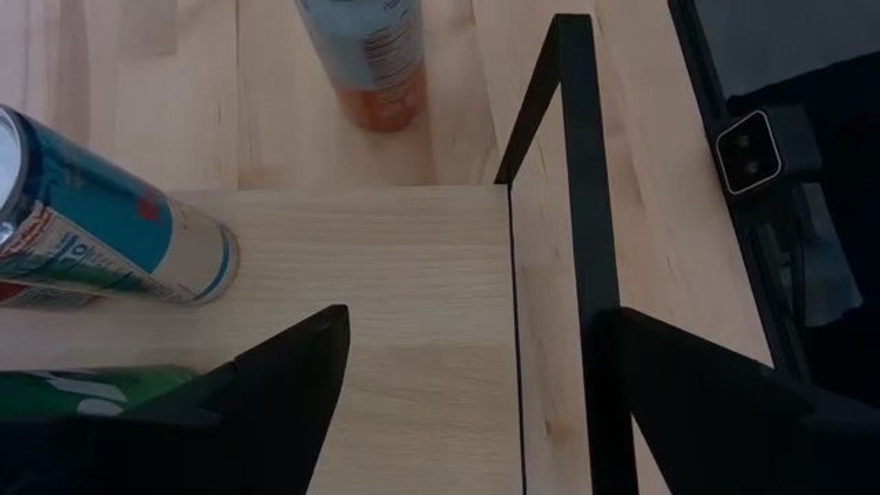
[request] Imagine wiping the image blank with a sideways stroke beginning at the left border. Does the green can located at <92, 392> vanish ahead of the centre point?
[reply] Yes.
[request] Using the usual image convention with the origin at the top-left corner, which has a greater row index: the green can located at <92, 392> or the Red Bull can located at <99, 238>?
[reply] The green can.
